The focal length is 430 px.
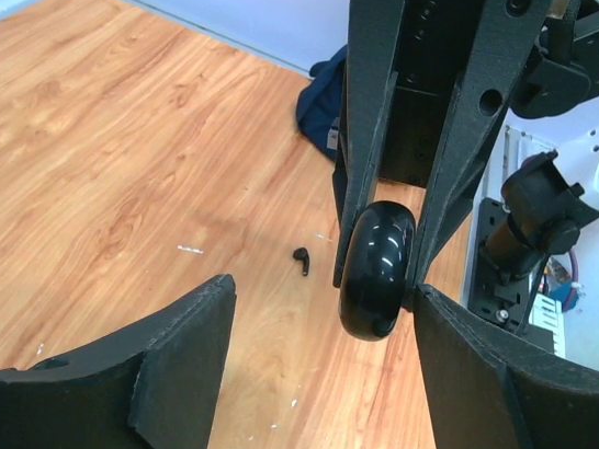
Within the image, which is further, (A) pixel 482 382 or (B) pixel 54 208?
(B) pixel 54 208

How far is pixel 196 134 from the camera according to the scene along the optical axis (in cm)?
56.0

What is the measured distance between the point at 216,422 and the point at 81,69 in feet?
1.624

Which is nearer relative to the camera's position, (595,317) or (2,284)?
(2,284)

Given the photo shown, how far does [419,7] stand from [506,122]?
0.655 m

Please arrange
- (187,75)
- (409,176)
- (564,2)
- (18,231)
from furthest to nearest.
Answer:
(187,75) → (18,231) → (409,176) → (564,2)

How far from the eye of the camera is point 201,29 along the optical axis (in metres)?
0.786

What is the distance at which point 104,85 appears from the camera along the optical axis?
581mm

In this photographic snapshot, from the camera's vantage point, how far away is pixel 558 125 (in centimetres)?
69.5

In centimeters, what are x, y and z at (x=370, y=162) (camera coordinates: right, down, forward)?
(2.7, -2.4, 16.3)

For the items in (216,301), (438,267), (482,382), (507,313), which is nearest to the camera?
(482,382)

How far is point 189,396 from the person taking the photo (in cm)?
10.5

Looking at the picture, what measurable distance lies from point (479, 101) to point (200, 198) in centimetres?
38.6

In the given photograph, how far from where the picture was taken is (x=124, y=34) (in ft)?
2.164

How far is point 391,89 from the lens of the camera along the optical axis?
0.165m

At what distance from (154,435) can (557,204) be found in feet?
1.409

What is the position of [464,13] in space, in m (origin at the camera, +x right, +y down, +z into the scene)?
(0.062, -0.080, 0.159)

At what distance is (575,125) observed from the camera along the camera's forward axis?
682 mm

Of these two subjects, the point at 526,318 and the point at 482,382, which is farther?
the point at 526,318

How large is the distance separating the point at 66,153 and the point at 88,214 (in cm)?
9.3

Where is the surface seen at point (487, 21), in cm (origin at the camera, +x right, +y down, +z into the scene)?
(6.5, -7.1, 14.6)

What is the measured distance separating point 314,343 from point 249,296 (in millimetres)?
80

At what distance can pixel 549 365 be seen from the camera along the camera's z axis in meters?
0.075
